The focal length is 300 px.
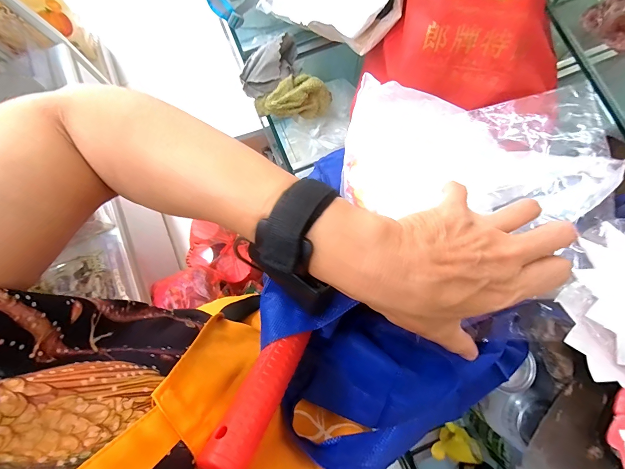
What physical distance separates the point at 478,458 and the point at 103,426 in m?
0.478

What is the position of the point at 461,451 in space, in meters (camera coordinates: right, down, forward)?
(0.202, 0.295, 0.408)

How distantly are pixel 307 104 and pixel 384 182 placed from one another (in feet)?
0.987

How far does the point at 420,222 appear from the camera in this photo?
0.193 m

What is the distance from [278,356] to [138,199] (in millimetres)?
137

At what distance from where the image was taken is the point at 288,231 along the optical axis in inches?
6.34

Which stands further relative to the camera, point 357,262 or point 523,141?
point 523,141

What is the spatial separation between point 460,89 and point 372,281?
330 mm

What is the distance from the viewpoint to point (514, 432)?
30.6 centimetres

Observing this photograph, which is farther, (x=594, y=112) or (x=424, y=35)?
(x=424, y=35)

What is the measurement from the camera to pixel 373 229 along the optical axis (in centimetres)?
17.3

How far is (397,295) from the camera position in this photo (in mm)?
173

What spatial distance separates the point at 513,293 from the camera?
0.188m

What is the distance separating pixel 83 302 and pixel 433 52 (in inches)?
16.35

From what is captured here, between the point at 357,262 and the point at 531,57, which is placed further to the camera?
the point at 531,57

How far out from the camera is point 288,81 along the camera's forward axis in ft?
1.628

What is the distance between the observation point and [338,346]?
257 mm

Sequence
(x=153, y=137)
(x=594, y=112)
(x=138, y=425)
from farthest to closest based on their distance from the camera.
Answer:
(x=594, y=112)
(x=153, y=137)
(x=138, y=425)

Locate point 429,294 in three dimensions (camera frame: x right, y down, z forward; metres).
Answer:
(0.068, 0.035, 0.176)

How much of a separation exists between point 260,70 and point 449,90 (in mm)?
308

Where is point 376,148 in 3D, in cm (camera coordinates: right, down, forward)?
(6.4, -8.5, 29.7)

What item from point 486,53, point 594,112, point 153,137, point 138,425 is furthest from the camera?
point 486,53

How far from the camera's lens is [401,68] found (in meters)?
0.366
